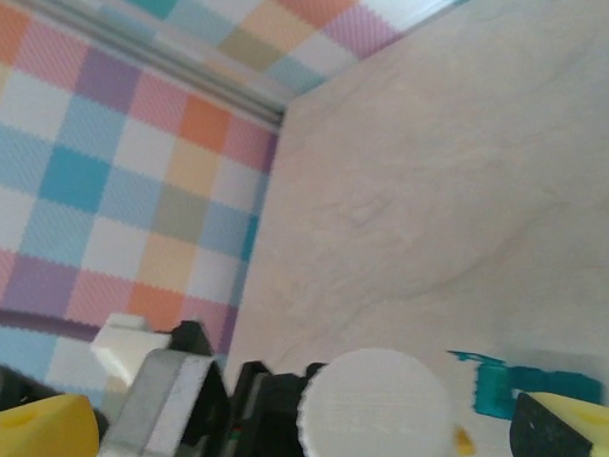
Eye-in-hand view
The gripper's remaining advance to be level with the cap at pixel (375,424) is 2.2 centimetres.
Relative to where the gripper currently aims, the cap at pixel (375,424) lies 1.9 centimetres right and 2.6 centimetres down.
